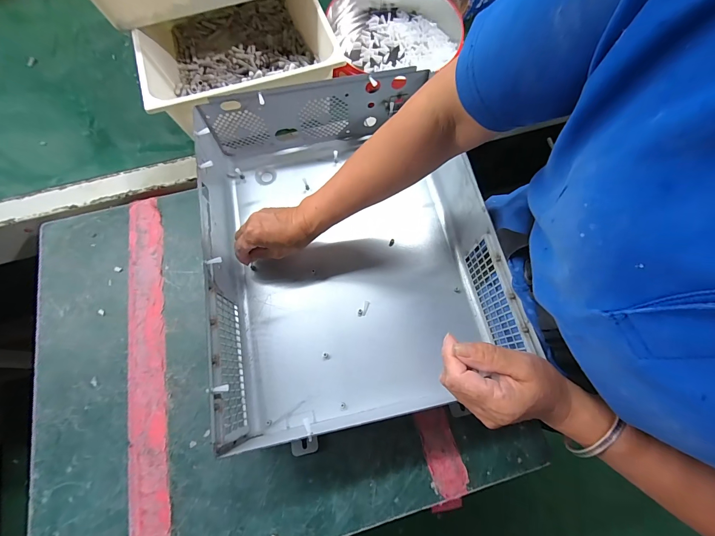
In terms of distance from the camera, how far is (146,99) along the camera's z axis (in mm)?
412

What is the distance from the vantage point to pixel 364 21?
616 millimetres

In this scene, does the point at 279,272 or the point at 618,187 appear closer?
the point at 618,187

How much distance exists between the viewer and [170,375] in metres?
0.40

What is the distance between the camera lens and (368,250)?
46.2 cm

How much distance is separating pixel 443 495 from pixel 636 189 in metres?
0.37

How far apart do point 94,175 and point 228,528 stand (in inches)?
21.18

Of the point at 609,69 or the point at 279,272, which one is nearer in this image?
the point at 609,69

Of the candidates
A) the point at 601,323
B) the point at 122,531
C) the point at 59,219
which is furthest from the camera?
the point at 59,219

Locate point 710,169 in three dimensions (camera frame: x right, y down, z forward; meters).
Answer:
(0.156, -0.044, 0.139)

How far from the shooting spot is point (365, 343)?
42.0 cm

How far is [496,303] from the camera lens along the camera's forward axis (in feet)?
1.23

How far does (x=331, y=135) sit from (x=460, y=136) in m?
0.27

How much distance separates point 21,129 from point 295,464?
0.69 m

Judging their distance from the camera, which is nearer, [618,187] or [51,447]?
[618,187]

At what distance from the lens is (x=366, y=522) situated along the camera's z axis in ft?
1.18

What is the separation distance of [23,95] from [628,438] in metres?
0.94

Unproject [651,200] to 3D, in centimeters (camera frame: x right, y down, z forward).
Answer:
(14.7, -3.4, 15.7)

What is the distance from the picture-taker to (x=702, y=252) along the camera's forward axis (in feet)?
0.48

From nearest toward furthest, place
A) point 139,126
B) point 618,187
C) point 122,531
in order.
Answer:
point 618,187
point 122,531
point 139,126

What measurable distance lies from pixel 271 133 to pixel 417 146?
0.909 feet

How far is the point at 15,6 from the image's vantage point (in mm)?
603

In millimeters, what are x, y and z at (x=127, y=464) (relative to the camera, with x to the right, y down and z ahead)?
(-268, 229, 366)
